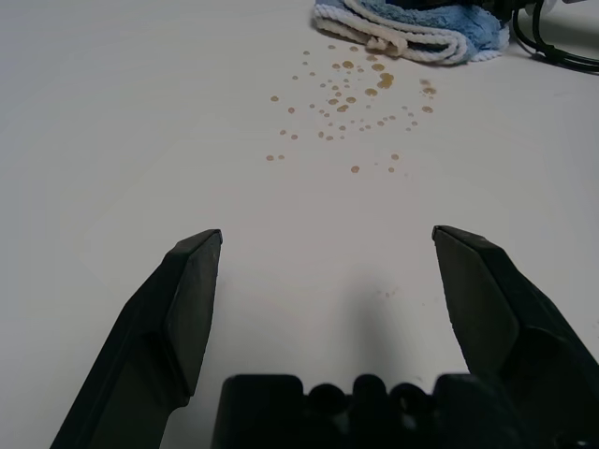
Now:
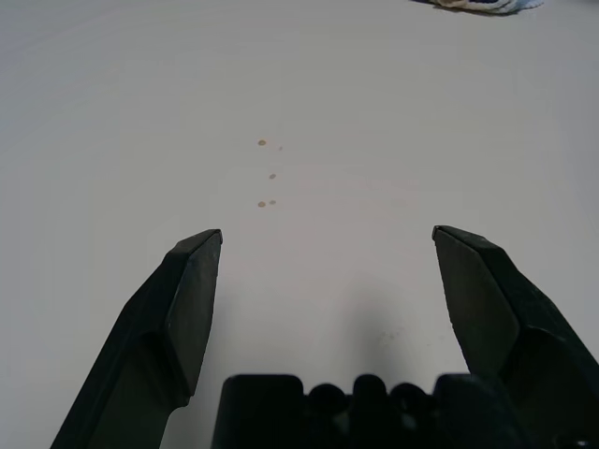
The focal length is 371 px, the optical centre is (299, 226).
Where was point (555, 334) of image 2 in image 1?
on the gripper
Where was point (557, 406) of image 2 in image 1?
on the gripper
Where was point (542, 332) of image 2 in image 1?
on the gripper
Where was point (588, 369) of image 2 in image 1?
on the gripper
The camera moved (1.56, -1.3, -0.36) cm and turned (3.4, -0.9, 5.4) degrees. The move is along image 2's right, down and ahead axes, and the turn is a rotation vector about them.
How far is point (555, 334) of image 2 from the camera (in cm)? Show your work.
In image 1: it moves with the camera, so can't triangulate
Depth by eye ≈ 7.5 cm
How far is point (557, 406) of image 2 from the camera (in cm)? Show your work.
In image 1: it moves with the camera, so can't triangulate
Depth by eye ≈ 7.2 cm
